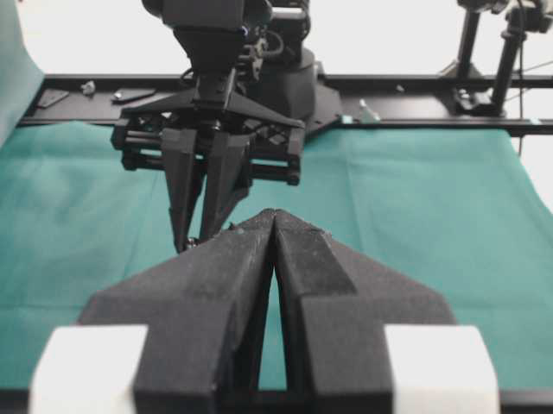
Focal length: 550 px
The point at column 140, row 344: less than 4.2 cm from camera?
no
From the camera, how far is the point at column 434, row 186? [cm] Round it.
about 60 cm
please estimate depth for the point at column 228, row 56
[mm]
about 346 mm
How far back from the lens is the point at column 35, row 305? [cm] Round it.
about 46 cm
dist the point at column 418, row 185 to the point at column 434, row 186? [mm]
about 17 mm
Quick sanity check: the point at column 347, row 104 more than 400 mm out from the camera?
yes
